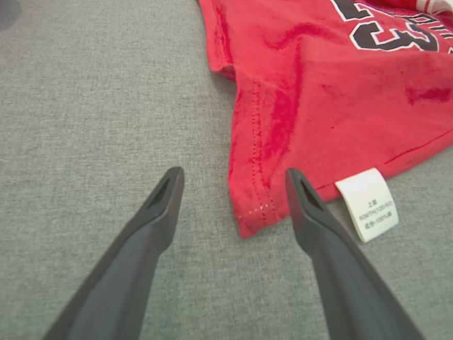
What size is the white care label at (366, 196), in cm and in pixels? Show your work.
Physical size ~ 3.2 cm
Opposite edges: (356, 174), (383, 233)
Size in the image = sqrt((383 - 356)**2 + (233 - 174)**2) = 65 px
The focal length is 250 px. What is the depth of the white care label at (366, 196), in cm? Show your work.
Depth = focal length * physical size / size in the image = 250 * 3.2 / 65 = 12.3 cm
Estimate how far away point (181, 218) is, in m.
0.119
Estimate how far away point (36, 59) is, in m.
0.164
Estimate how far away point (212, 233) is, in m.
0.117
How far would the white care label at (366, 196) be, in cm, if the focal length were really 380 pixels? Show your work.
Depth = focal length * physical size / size in the image = 380 * 3.2 / 65 = 18.7 cm
